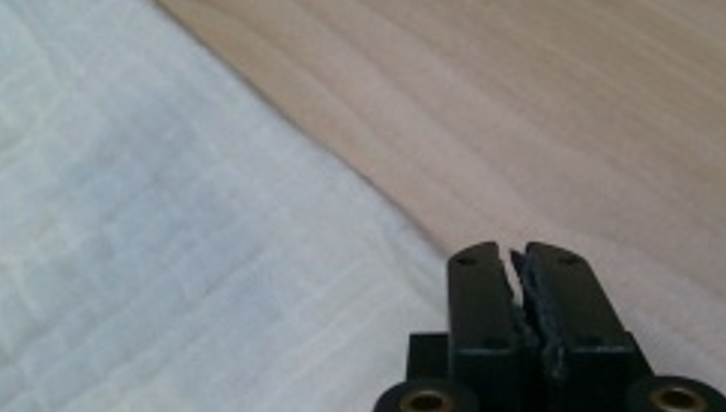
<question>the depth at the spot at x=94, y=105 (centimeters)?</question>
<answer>17.0 cm</answer>
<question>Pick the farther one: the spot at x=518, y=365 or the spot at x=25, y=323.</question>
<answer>the spot at x=25, y=323</answer>
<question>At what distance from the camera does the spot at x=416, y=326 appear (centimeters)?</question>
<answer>12.4 cm</answer>
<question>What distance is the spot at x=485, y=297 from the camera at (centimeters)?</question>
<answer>8.6 cm</answer>
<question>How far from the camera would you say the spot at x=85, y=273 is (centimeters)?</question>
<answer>14.5 cm</answer>
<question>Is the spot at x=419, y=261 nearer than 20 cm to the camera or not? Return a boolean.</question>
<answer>true</answer>
